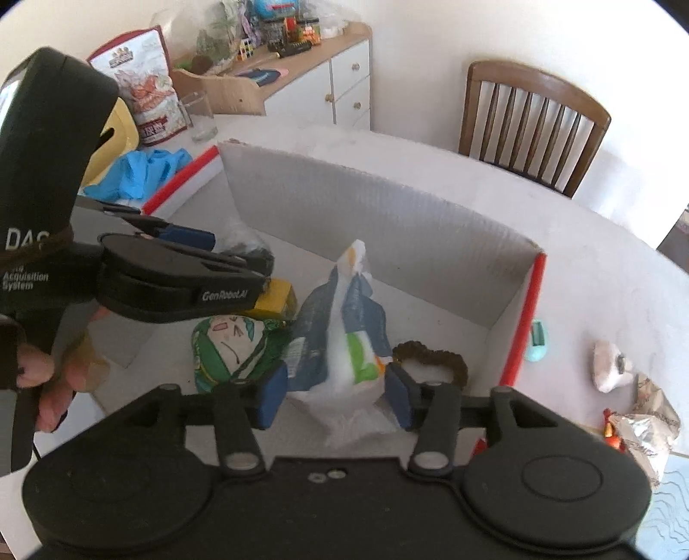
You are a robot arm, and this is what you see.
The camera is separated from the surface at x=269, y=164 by 0.247 m.
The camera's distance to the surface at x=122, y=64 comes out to 0.342 m.
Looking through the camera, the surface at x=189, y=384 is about 0.247 m away.
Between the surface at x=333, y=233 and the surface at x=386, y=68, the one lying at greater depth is the surface at x=386, y=68.
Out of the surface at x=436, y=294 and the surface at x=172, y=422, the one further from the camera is the surface at x=436, y=294.
